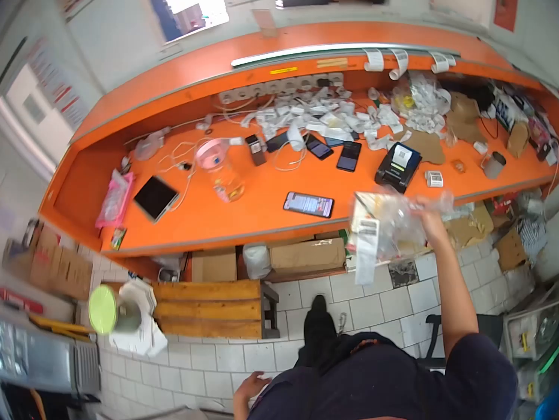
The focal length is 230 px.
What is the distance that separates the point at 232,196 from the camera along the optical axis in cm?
86.1

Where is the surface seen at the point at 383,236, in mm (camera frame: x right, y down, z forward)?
(264, 69, 547)

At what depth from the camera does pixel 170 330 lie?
39.18 inches

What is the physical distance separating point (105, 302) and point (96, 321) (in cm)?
14.5

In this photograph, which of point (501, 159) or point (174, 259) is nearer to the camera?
point (501, 159)

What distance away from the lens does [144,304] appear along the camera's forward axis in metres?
1.071

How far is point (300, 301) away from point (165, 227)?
0.940 metres

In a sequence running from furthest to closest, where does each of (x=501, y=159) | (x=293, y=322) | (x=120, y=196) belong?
(x=293, y=322), (x=120, y=196), (x=501, y=159)

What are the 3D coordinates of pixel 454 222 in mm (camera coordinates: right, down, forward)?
(1033, 77, 1079)

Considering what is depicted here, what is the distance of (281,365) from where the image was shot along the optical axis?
1201 millimetres

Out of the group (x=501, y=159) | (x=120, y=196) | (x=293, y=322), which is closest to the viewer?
(x=501, y=159)

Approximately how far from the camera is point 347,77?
1.041m

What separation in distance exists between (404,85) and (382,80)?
16.9cm

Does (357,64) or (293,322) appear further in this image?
(293,322)

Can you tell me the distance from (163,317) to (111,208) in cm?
64.2

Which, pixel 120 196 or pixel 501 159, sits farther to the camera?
pixel 120 196

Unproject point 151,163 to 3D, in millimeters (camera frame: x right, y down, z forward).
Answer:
(-706, -253, 1120)

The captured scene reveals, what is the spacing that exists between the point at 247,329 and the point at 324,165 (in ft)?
2.606

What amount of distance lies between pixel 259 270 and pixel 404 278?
0.948 m

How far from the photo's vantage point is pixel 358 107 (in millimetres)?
1042

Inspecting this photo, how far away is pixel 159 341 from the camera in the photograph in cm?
98.1

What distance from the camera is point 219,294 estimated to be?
1.077m

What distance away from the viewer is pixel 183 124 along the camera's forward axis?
4.101ft
